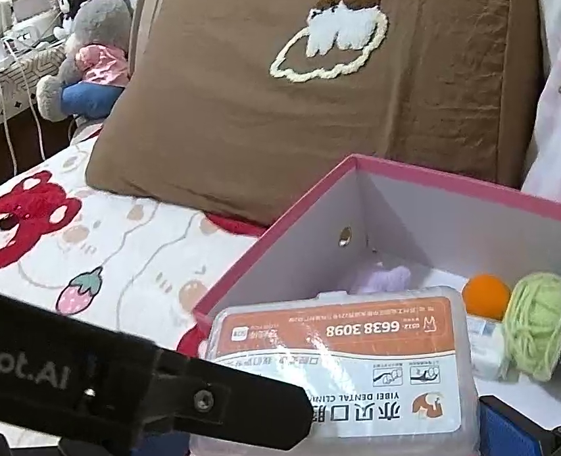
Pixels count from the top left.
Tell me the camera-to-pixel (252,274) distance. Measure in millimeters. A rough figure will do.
approximately 354 mm
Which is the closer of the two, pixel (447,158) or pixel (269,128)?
pixel (447,158)
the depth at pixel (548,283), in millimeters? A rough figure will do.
approximately 297 mm
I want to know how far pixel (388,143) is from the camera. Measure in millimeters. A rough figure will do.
approximately 412 mm
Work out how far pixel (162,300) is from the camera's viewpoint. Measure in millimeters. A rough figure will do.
approximately 499 mm
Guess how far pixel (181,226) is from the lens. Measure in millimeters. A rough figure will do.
approximately 591 mm
